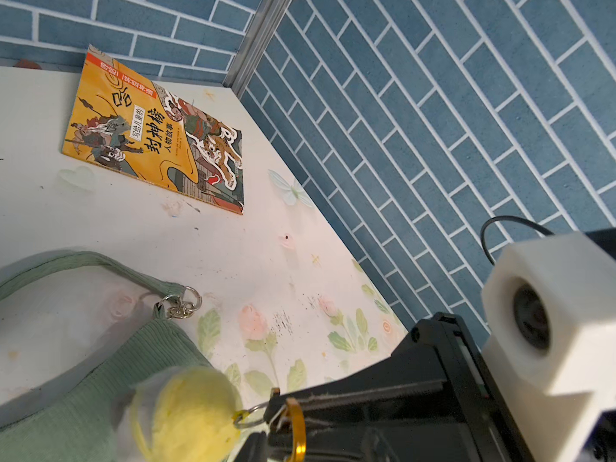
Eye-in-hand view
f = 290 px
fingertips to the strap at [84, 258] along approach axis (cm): 20
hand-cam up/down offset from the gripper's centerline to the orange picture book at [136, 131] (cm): 7 up
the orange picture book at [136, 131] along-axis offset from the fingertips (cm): 37
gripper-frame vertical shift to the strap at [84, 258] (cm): 3 down
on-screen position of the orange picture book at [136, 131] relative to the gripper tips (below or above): above
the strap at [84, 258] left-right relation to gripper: left
